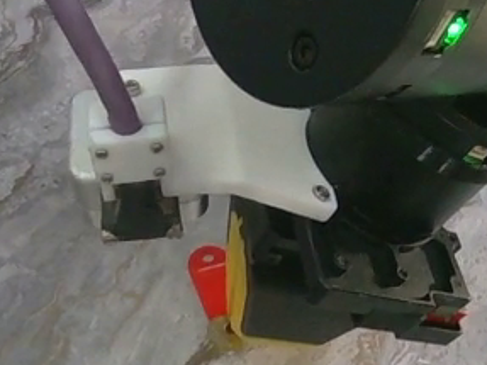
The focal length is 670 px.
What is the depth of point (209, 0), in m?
0.128
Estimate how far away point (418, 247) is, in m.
0.220
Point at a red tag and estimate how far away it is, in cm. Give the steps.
Location: (209, 258)
Opposite edges: (206, 245), (210, 318)
Size in the image = sqrt((210 - 206)^2 + (318 - 245)^2) = 73 px
True size ≈ 3.2 cm
Distance from the camera = focal length * true size / size in the image = 670 * 3.2 / 73 = 29.4 cm
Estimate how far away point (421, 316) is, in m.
0.209
